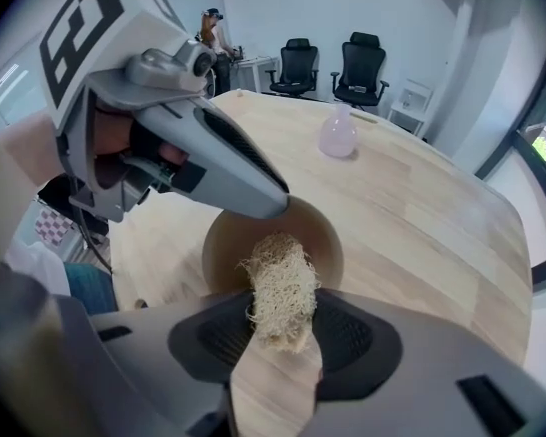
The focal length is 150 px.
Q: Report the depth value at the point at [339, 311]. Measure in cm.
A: 7.1
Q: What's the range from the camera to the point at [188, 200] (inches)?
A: 10.2
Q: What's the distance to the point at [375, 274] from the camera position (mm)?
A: 155
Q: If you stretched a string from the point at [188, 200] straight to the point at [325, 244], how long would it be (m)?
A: 0.251
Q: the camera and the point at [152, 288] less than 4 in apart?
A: no
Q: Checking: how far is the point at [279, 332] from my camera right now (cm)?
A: 8.4
